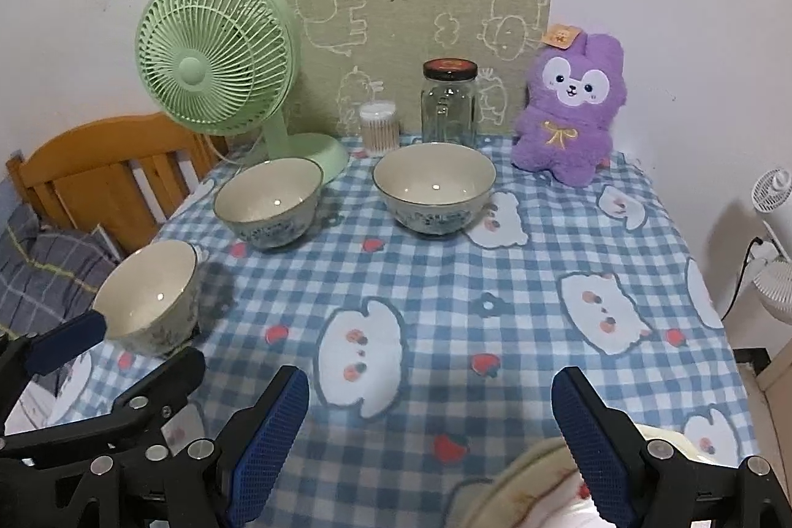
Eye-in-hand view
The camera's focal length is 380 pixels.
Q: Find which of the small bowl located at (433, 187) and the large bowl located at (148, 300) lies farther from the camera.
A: small bowl
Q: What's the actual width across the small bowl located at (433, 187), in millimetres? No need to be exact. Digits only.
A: 115
